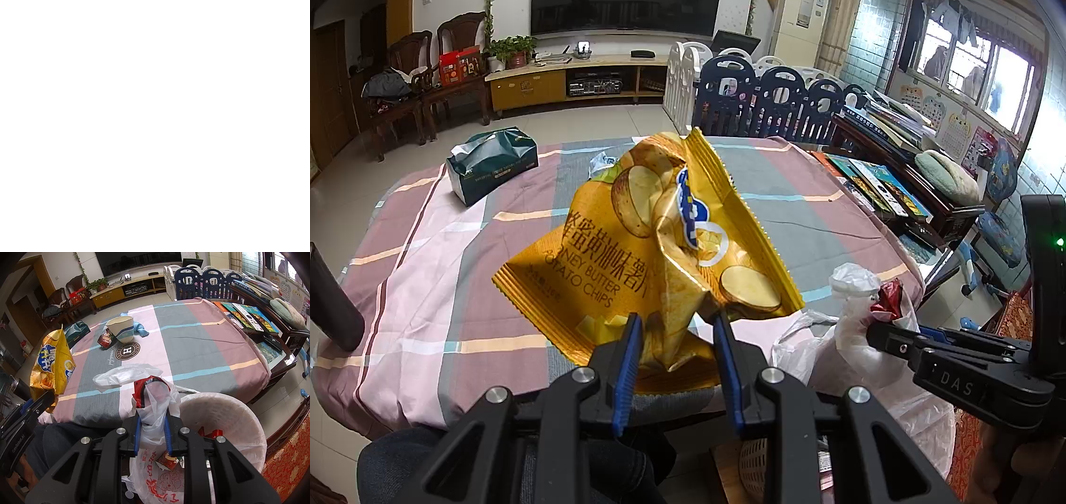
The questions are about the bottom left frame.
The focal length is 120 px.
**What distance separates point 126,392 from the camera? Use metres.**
0.285 metres

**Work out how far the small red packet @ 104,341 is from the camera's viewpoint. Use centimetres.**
39.2 centimetres

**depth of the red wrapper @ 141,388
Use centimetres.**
10.3 centimetres

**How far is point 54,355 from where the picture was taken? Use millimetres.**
128 millimetres

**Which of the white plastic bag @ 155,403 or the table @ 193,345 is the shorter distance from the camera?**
The white plastic bag

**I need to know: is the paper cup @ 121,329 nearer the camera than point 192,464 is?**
No

